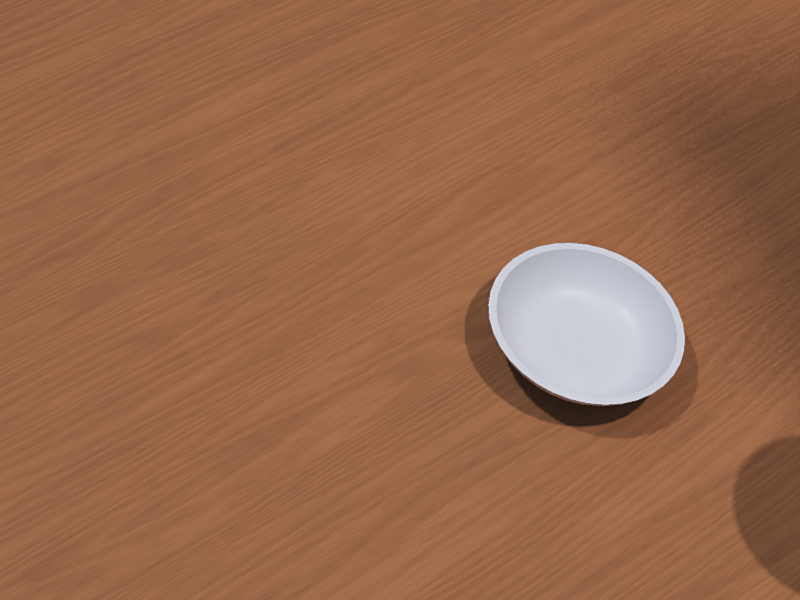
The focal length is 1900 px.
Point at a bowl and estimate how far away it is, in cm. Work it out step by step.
Location: (586, 324)
Edge pixels: (492, 287), (679, 362)
Span in the image = √((679 - 492)² + (362 - 287)²) = 201 px
Real span ≈ 7.7 cm
Depth = focal length × real span / span in the image = 1900 × 7.7 / 201 = 72.8 cm
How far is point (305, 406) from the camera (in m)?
0.70
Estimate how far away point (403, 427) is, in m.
0.71
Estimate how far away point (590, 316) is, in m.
0.75
